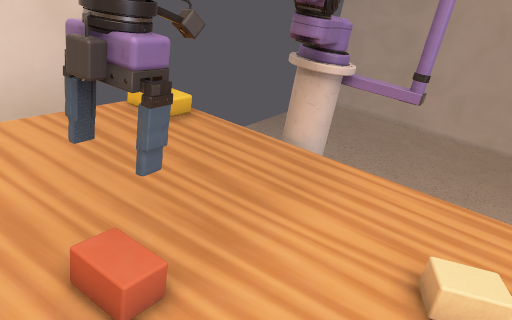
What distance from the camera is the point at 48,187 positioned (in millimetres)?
614

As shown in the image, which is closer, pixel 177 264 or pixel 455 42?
pixel 177 264

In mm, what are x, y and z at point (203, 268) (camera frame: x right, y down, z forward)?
(-66, 137, 505)

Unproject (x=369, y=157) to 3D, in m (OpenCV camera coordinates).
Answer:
(0.950, -0.021, 3.350)

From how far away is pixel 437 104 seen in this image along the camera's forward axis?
4.28m

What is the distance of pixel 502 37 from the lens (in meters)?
3.84

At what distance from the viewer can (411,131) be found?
4.37 metres

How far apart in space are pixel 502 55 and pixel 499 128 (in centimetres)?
71.7

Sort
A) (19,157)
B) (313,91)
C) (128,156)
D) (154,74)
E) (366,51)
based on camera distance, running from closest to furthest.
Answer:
(154,74), (19,157), (128,156), (313,91), (366,51)

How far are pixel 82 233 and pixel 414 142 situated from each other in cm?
392.2

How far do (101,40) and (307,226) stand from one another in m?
0.42

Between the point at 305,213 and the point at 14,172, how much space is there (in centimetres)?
47.5

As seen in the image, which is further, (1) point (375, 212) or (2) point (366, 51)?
(2) point (366, 51)

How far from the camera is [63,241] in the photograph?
505 mm

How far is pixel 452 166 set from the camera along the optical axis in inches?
138.41

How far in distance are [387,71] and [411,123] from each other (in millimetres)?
638

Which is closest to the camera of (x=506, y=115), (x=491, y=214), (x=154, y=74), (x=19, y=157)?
(x=154, y=74)

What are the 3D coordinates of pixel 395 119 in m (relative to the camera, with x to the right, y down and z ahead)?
(1.583, -0.459, 4.540)

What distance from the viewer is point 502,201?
117.07 inches

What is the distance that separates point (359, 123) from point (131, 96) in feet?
11.70

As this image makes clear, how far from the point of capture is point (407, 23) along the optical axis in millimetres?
4227

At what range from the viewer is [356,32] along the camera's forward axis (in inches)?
177.84

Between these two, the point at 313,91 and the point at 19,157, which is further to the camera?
the point at 313,91
